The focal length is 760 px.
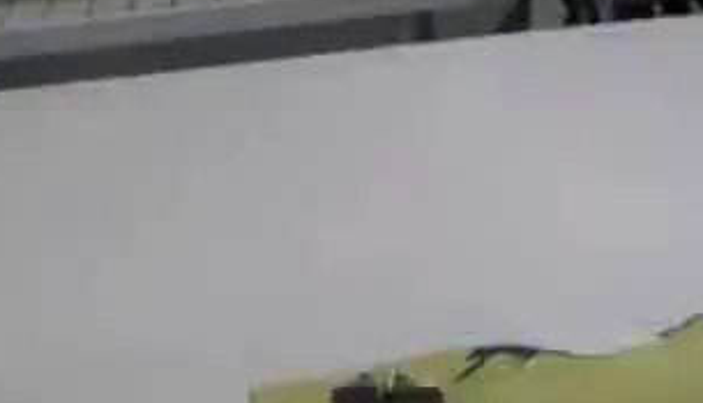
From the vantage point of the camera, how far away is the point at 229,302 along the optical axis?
0.312 metres

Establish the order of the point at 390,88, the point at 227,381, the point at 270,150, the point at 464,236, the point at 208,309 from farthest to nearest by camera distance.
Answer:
the point at 390,88, the point at 270,150, the point at 464,236, the point at 208,309, the point at 227,381

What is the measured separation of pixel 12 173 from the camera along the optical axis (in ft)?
1.420

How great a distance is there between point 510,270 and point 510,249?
0.051ft

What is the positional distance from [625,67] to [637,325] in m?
0.299

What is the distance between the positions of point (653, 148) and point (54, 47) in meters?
0.800

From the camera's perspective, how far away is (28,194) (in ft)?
1.339

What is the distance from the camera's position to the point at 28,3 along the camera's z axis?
1.068m

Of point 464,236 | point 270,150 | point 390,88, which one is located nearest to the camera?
point 464,236

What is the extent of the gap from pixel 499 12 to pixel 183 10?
0.414 meters

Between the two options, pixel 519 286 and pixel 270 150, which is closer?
pixel 519 286

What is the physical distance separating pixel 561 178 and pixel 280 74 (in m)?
0.243

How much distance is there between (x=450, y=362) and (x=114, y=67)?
1.167m

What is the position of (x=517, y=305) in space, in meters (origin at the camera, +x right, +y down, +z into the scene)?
(0.066, 0.041, 0.304)

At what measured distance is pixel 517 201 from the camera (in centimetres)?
37.9

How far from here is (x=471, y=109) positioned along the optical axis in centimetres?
48.5

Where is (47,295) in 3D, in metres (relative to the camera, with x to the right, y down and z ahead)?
(-0.130, 0.040, 0.322)

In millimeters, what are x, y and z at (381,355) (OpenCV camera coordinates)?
(11, 57, 279)

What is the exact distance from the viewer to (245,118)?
1.611 feet

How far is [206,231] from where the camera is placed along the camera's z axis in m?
0.365

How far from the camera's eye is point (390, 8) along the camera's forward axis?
40.35 inches

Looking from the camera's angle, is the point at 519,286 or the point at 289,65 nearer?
the point at 519,286

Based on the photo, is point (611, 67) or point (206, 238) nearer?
point (206, 238)
